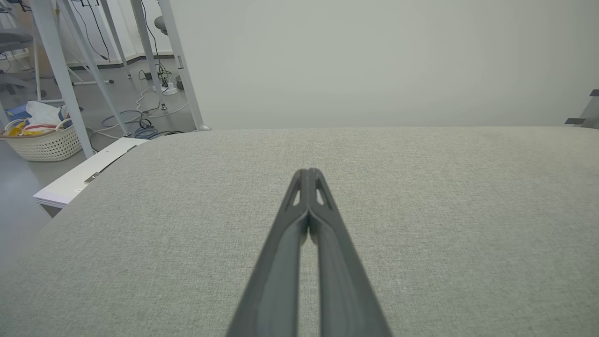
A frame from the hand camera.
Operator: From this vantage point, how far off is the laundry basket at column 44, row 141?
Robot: around 97.0 cm
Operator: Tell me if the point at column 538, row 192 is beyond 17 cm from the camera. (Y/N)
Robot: Y
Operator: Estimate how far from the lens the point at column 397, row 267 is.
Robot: around 21.5 cm
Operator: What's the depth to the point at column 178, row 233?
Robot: around 25.3 cm
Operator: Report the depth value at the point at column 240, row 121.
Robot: around 72.2 cm
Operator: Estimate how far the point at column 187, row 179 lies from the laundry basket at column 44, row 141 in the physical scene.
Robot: around 118.0 cm
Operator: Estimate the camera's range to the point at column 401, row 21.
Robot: around 52.3 cm
